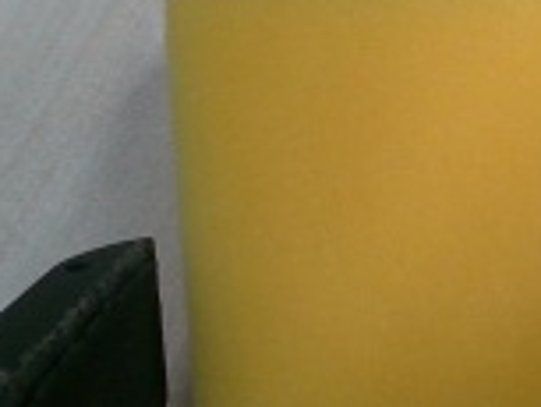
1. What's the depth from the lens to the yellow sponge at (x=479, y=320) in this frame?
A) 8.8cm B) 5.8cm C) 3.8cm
A
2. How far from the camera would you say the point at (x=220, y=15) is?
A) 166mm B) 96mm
B
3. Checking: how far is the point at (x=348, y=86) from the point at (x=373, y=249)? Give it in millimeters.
20mm
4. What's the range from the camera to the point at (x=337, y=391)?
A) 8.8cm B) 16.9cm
A
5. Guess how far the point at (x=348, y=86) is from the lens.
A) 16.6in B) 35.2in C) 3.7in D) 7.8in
C
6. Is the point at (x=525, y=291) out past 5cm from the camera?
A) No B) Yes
B
